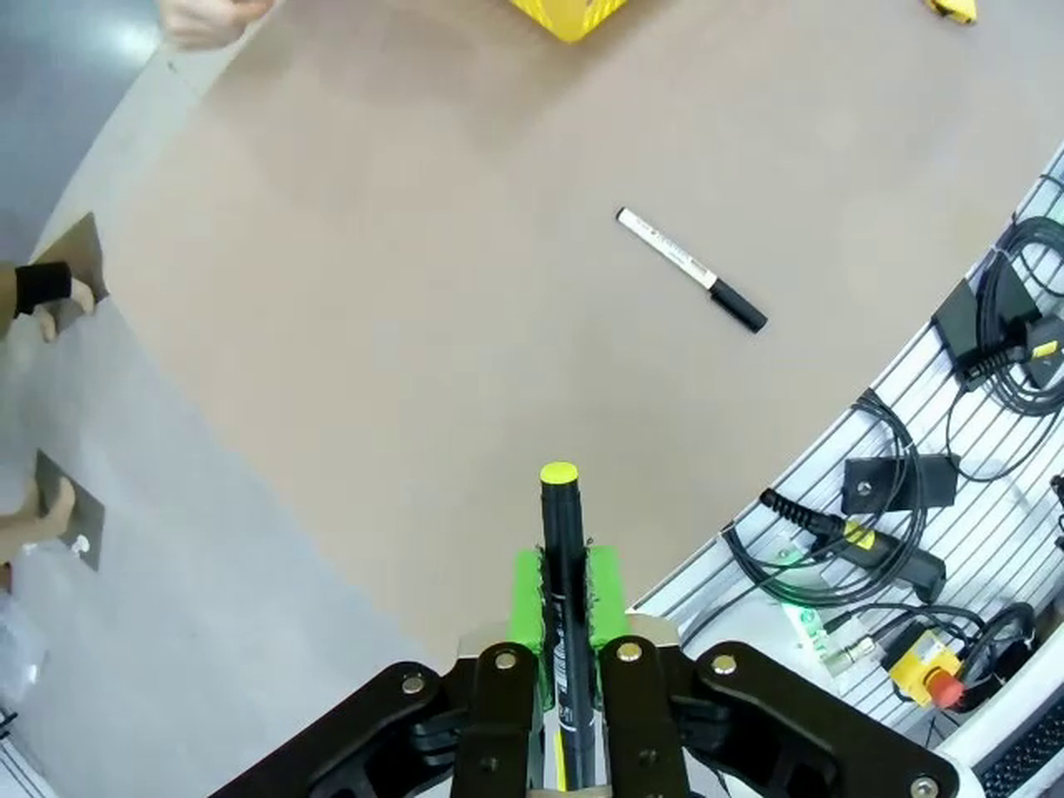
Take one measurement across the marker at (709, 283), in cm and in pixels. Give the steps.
Real size ≈ 13.7 cm
Edge pixels: (620, 209), (761, 326)
Size in the image = √((761 − 620)² + (326 − 209)²) = 183 px
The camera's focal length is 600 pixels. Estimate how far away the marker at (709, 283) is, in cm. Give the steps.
Depth = focal length × real size ÷ size in the image = 600 × 13.7 ÷ 183 = 44.9 cm
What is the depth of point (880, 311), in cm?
42.2
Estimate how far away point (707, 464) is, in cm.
45.9
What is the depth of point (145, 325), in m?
0.499
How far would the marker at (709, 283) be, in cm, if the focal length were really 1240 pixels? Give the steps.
Depth = focal length × real size ÷ size in the image = 1240 × 13.7 ÷ 183 = 92.8 cm
